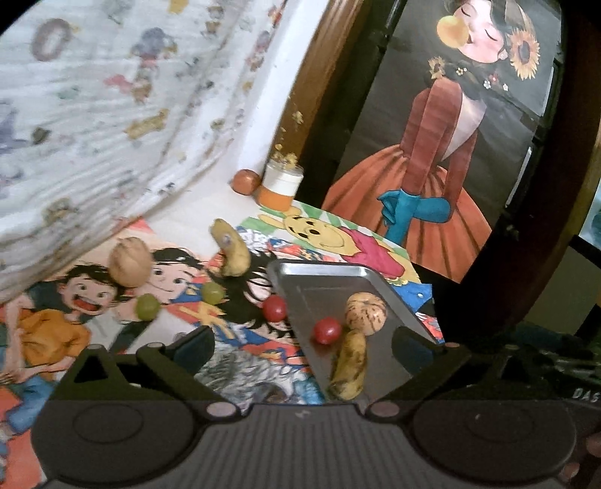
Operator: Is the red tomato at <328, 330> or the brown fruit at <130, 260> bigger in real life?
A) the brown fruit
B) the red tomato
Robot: A) the brown fruit
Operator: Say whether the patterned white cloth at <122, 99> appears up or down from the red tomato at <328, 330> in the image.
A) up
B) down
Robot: A) up
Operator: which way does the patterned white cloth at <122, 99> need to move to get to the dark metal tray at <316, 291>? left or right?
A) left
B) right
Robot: B) right
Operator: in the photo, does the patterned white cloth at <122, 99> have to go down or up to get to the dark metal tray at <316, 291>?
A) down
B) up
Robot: A) down
